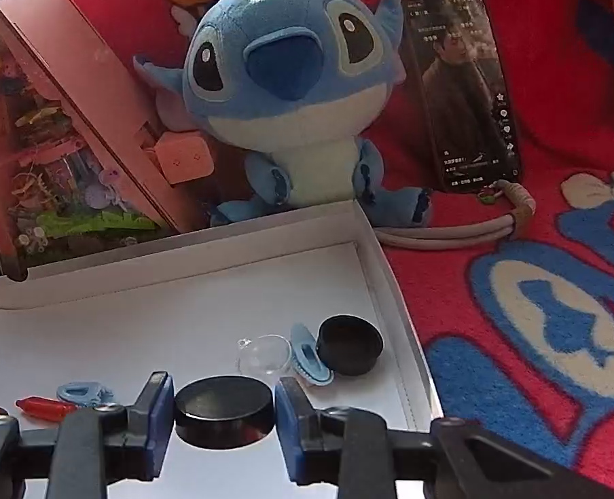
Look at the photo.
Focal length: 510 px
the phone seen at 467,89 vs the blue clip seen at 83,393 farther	the phone
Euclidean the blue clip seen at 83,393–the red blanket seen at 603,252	13.1in
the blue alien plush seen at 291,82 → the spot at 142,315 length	7.1in
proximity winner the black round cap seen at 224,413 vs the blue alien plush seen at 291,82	the black round cap
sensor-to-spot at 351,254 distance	13.4in
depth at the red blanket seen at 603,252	11.5in
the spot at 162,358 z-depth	11.2in
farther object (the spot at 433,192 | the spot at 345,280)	the spot at 433,192
